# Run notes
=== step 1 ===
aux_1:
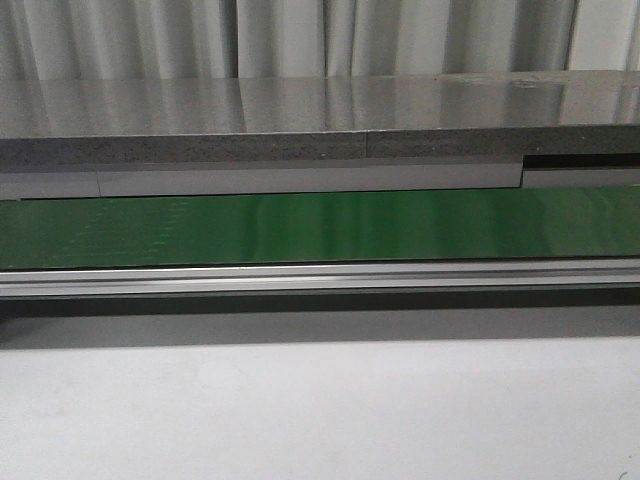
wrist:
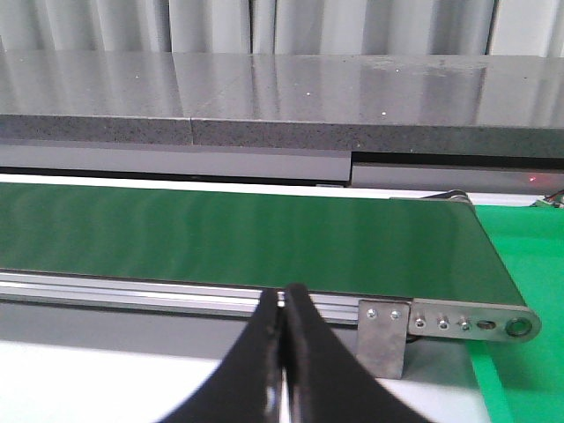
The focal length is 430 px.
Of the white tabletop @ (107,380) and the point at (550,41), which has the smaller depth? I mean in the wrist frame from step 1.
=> Should be the white tabletop @ (107,380).
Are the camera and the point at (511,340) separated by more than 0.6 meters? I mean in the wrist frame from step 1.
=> Nope
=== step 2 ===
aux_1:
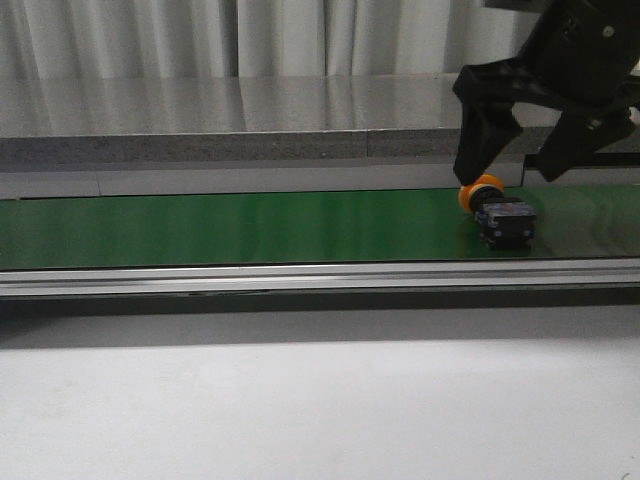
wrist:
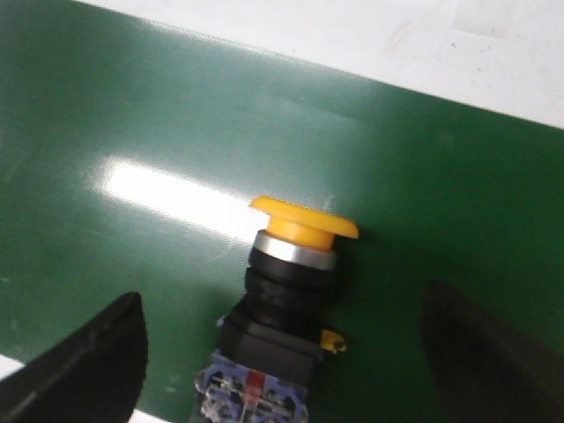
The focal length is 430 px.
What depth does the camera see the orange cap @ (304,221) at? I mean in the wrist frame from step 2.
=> That's 0.142 meters.
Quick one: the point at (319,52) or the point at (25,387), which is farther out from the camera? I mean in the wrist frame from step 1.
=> The point at (319,52), I'd say.
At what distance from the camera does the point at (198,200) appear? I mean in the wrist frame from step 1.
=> About 0.430 meters.
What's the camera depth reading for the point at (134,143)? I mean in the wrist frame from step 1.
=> I'd estimate 0.623 meters.
